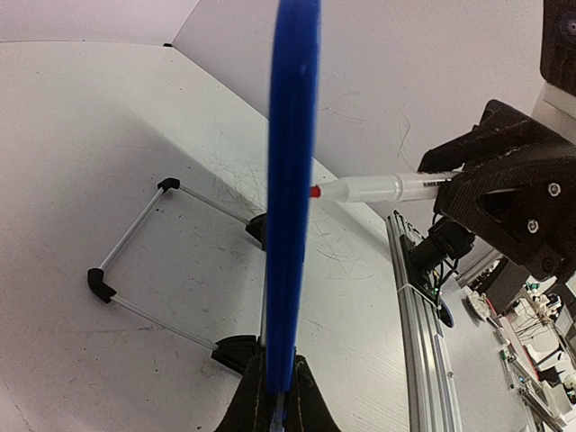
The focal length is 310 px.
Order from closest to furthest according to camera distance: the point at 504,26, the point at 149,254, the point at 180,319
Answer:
1. the point at 180,319
2. the point at 149,254
3. the point at 504,26

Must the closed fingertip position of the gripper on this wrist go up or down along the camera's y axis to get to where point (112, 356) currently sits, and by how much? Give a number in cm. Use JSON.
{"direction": "down", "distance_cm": 4.2}

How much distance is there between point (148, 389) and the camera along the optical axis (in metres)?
0.160

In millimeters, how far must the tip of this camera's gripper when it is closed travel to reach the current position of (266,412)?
28

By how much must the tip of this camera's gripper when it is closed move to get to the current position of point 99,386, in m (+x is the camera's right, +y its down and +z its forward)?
(-0.109, 0.054, 0.047)

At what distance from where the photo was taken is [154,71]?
0.522 m

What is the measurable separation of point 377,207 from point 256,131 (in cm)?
37.0

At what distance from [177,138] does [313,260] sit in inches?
9.81

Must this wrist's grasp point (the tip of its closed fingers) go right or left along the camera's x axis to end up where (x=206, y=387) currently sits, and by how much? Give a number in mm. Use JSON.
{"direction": "left", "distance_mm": 52}

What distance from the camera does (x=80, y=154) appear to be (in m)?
0.261

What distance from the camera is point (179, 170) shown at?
1.153 ft

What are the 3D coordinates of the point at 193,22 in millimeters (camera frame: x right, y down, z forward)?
(-242, -523, 716)

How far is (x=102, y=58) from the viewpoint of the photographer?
430mm

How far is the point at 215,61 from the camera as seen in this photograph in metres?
0.747

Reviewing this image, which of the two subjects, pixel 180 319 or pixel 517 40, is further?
pixel 517 40

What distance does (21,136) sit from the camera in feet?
0.717

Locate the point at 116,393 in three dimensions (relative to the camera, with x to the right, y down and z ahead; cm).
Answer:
(-9.9, 11.1, 14.5)

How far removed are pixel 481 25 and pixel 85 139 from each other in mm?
825

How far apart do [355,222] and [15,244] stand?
555 millimetres

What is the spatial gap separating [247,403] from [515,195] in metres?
0.136

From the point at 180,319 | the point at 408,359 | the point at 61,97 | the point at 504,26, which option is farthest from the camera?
the point at 504,26

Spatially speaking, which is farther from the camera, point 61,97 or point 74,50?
point 74,50

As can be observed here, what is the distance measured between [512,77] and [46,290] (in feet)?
2.982

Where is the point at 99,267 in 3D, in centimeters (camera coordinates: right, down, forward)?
(-13.5, 4.3, 19.9)

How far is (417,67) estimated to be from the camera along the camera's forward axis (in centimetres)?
62.2

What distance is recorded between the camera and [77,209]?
0.719 ft

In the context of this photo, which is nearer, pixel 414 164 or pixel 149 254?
pixel 149 254
